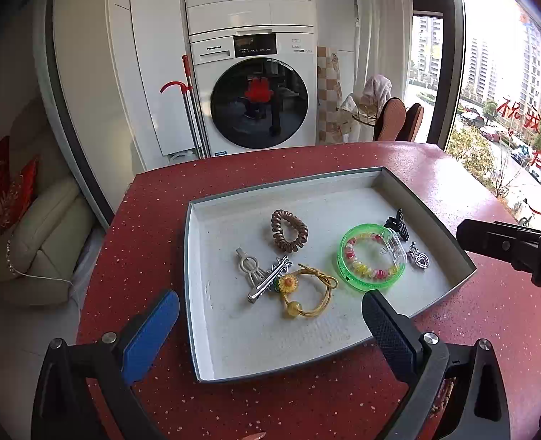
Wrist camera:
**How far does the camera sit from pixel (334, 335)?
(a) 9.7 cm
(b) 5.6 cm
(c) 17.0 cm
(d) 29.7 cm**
c

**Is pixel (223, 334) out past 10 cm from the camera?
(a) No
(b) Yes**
b

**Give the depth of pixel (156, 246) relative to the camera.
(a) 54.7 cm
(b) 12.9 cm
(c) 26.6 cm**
c

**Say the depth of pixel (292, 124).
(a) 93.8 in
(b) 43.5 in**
b

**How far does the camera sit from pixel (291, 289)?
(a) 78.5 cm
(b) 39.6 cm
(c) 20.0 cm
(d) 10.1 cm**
c

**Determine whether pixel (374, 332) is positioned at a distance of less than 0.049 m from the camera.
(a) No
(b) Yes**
a

